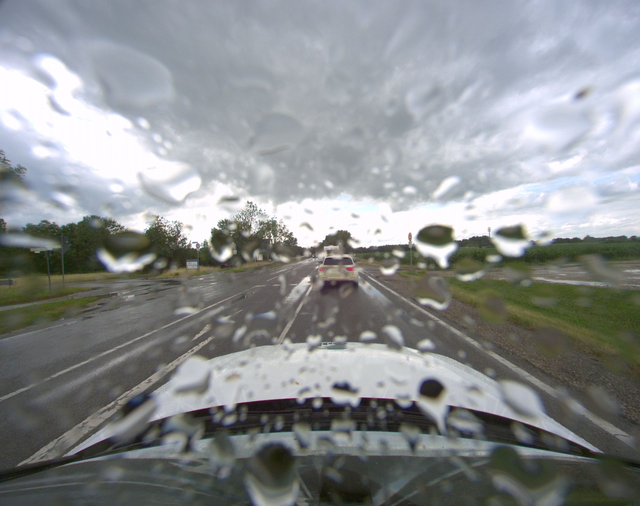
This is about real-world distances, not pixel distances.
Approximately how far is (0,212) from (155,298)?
7704mm

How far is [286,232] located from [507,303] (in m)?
54.6

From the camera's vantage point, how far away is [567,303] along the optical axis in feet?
27.7

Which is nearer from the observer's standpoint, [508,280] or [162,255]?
[508,280]

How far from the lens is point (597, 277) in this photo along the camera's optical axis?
14.0 meters

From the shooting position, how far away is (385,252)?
176 feet

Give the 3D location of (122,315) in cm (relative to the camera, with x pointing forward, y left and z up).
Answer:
(734, 620, -194)

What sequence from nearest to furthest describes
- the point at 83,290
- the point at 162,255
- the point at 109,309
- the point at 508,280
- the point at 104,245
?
1. the point at 109,309
2. the point at 508,280
3. the point at 83,290
4. the point at 162,255
5. the point at 104,245

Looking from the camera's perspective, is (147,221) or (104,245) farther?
(104,245)

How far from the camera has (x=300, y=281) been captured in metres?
13.4

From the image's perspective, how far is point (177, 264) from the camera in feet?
154

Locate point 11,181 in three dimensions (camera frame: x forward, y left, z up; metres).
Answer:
(10.42, 13.63, 3.01)

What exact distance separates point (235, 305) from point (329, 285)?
12.8ft

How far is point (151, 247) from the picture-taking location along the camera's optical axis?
42.3 metres

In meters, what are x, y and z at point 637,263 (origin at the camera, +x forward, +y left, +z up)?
(22.23, -29.03, -1.08)

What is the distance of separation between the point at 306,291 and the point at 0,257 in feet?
222

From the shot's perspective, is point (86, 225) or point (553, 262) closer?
point (553, 262)

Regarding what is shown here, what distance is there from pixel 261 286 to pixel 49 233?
60.2 meters

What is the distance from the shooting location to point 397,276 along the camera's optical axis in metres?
15.2

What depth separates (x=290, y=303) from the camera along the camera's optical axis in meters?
7.65

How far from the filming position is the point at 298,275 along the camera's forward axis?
1771 cm

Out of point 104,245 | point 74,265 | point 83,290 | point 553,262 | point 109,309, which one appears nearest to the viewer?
point 109,309

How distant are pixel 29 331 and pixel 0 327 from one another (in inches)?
28.2
